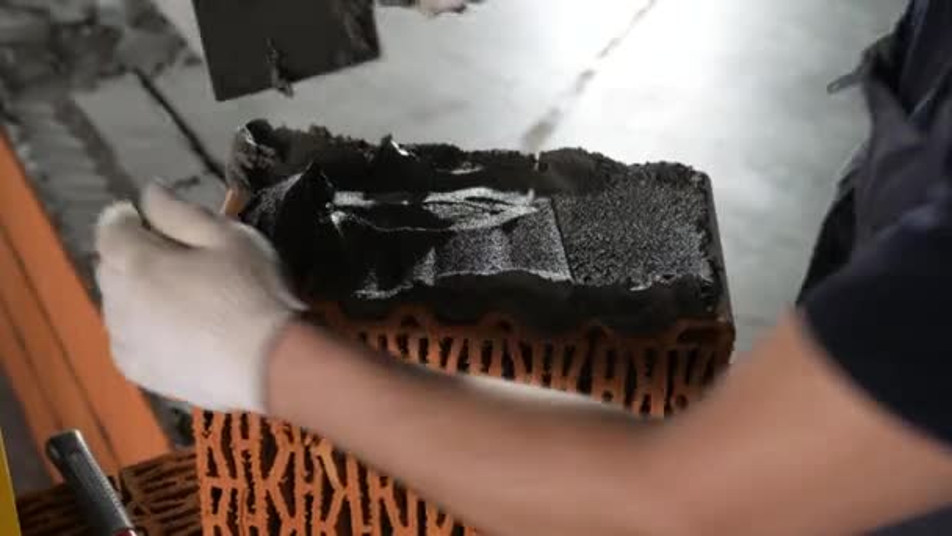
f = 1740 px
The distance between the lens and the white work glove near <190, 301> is 111.1 cm.
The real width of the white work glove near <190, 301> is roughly 12.2 cm.
